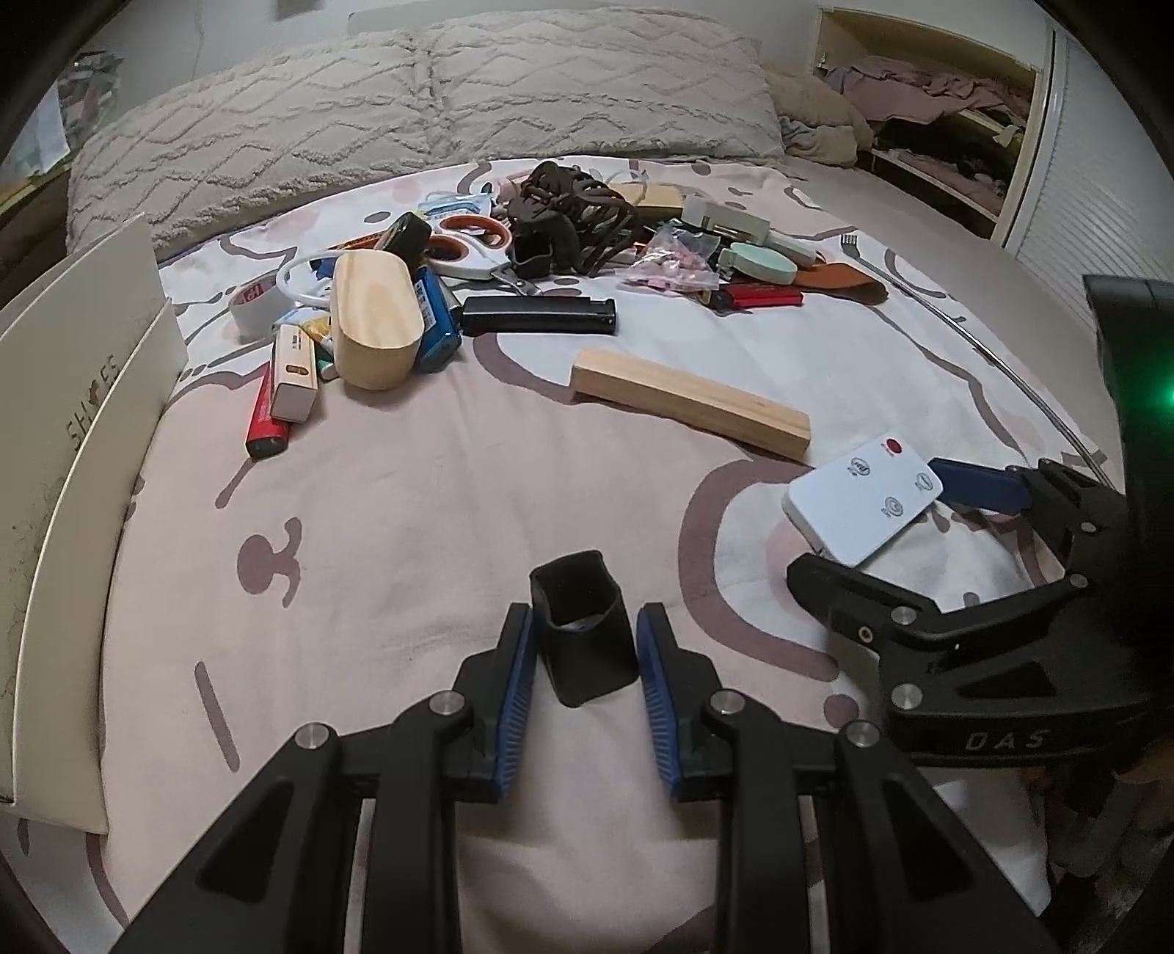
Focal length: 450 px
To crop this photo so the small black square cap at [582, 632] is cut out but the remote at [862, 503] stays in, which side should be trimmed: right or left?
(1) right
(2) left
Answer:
2
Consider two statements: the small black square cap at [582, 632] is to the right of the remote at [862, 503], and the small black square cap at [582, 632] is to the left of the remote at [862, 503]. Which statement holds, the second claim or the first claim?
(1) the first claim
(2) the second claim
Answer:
2
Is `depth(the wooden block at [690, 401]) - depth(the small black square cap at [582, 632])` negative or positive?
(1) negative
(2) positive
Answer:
2
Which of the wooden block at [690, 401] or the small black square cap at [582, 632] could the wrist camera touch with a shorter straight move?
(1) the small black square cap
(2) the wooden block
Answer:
1
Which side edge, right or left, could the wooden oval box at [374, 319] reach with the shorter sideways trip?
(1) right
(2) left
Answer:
2
